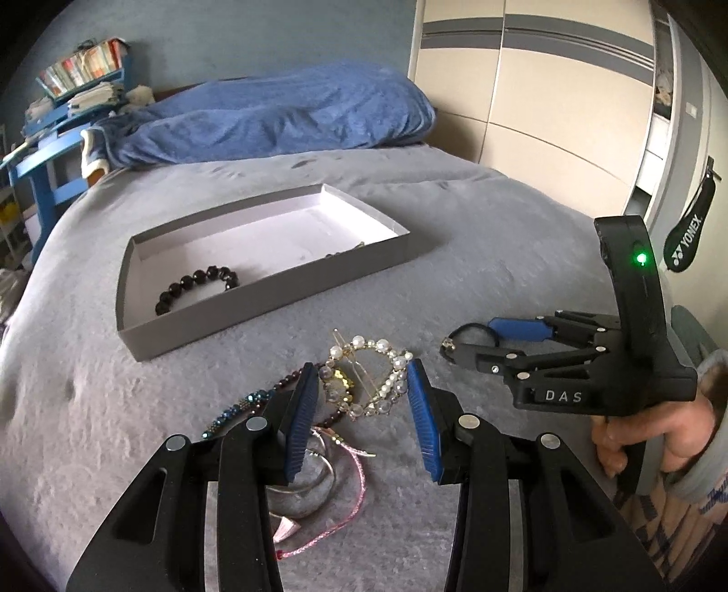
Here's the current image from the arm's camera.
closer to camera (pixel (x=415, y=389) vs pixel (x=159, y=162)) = pixel (x=415, y=389)
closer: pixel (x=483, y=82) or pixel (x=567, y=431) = pixel (x=567, y=431)
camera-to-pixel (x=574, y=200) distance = 98 centimeters
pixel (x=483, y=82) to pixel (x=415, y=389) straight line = 181 centimeters
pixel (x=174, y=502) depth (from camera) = 4 centimeters
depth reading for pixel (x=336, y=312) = 24 centimeters
